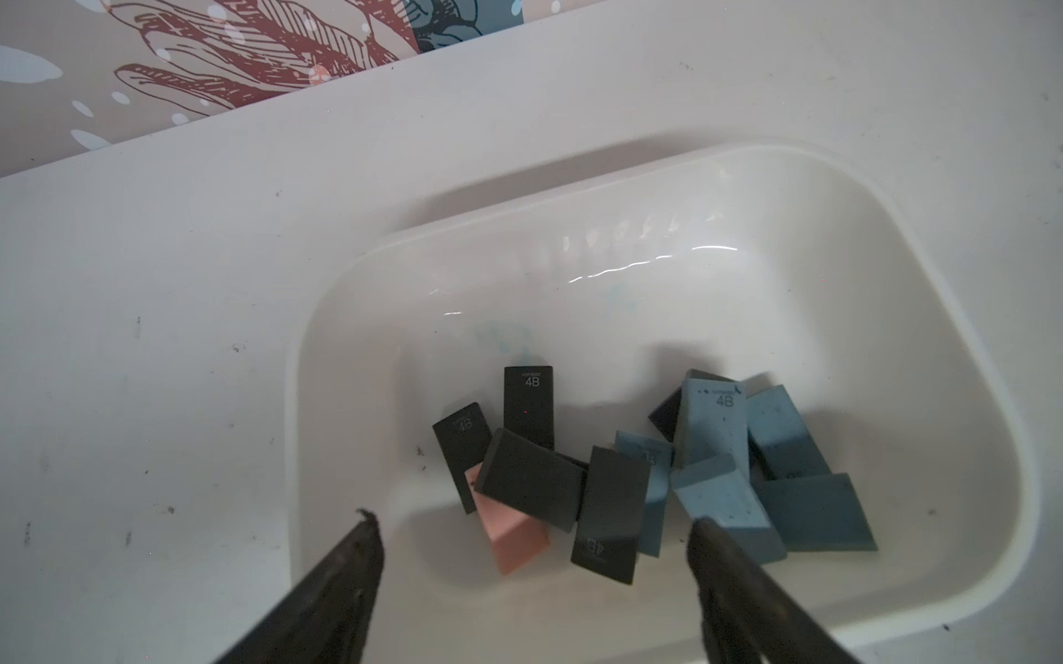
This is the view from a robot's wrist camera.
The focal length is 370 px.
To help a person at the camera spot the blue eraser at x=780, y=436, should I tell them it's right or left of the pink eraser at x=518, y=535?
Right
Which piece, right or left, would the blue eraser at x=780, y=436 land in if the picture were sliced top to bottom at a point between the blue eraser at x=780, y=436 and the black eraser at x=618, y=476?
Right
